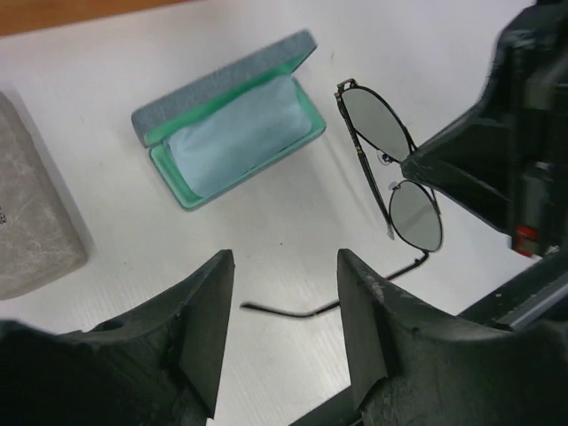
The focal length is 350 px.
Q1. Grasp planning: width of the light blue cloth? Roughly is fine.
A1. 60 mm

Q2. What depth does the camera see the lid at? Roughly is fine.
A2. 248 mm

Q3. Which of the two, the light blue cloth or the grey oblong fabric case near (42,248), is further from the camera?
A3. the light blue cloth

